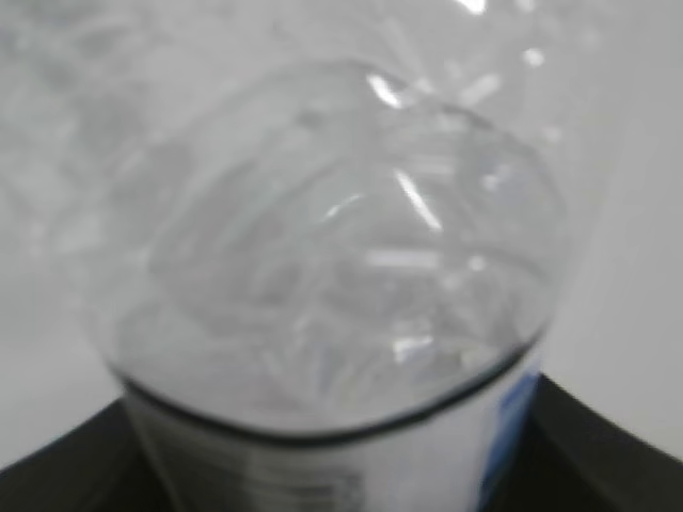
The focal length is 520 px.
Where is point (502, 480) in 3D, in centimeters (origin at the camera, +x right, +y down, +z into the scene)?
(2.7, 4.2, 9.0)

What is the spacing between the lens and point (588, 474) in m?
0.07

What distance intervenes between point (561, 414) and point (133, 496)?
6.2cm

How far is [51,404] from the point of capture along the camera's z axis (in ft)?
0.57

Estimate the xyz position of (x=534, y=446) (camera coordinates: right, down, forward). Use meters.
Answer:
(0.027, 0.030, 0.076)

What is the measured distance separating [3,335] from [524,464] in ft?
0.55

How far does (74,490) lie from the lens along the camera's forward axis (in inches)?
2.46

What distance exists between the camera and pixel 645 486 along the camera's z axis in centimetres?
6.2

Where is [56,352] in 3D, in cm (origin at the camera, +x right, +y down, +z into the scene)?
(-10.0, 4.1, 18.4)

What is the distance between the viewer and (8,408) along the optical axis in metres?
0.16

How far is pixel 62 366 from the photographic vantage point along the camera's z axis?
18.4 cm

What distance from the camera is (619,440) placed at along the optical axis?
0.07 metres

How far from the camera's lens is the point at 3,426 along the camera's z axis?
0.16 metres

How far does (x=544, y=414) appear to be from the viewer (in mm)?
81
